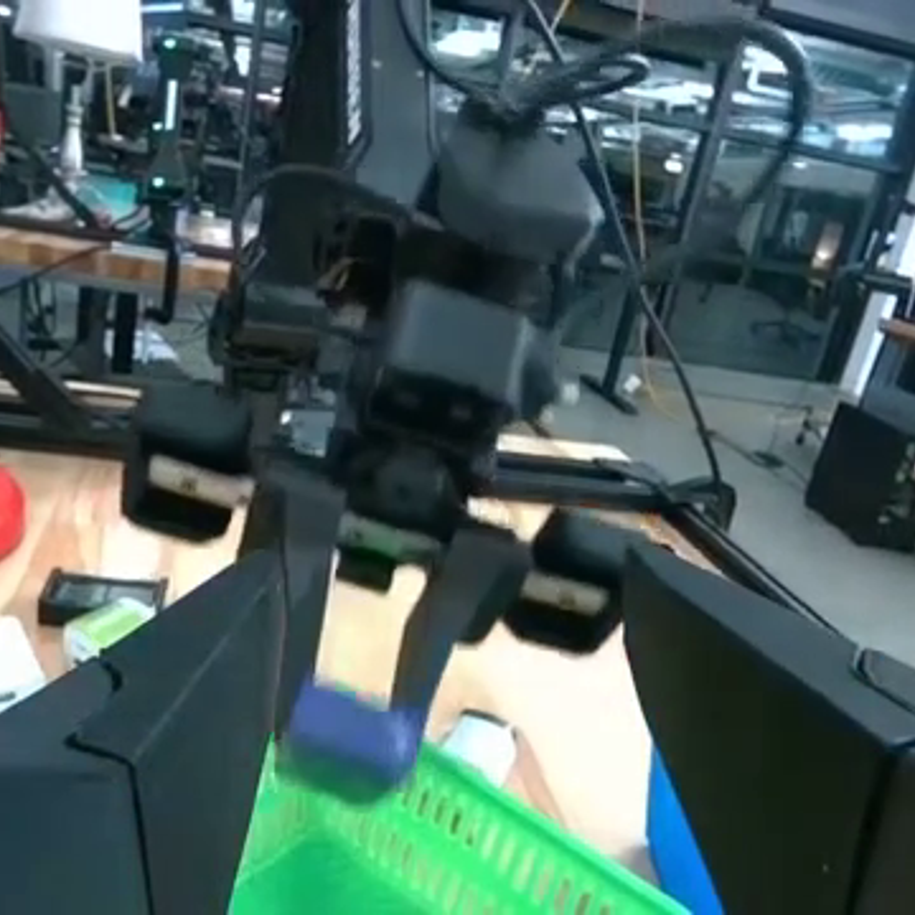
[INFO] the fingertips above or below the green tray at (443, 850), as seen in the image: above
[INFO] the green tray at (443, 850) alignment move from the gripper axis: right 0.7 centimetres / down 17.9 centimetres
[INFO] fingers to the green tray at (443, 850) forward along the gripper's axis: 12.7 centimetres
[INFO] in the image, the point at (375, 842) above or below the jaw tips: below
